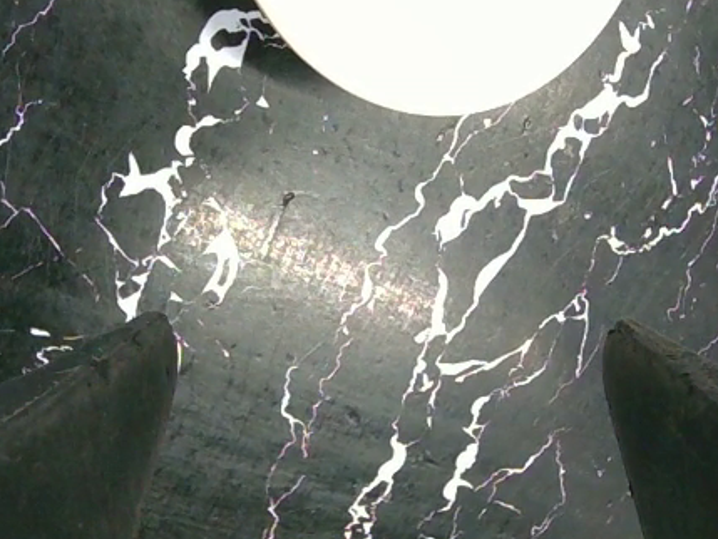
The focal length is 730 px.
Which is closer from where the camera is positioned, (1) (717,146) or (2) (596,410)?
(1) (717,146)

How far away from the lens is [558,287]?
0.979 feet

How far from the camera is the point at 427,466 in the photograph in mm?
315

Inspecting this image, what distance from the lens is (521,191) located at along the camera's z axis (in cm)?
27.9

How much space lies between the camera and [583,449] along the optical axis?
13.16 inches

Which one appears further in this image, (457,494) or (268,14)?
(457,494)

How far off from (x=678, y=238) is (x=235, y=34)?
203mm

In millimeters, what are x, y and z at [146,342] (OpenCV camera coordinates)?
(-39, 13, 135)

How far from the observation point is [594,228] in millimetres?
293

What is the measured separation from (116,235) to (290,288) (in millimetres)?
63

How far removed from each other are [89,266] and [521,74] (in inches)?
6.08

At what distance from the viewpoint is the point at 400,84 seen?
19.0 cm

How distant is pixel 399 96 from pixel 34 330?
5.93 inches

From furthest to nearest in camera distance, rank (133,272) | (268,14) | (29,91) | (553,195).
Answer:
(553,195)
(133,272)
(29,91)
(268,14)

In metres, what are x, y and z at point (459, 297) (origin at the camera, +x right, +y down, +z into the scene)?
(0.040, 0.011, 0.289)

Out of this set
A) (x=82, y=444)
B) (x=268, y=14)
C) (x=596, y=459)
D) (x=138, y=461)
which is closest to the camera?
(x=82, y=444)

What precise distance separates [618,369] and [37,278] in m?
0.191

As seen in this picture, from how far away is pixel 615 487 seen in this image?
1.143 ft

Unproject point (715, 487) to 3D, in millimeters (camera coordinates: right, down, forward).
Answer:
(48, 30, 96)

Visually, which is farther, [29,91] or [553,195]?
[553,195]

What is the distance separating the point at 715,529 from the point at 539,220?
198 millimetres

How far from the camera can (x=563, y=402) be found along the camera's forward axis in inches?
12.63

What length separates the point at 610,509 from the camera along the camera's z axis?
1.158 feet
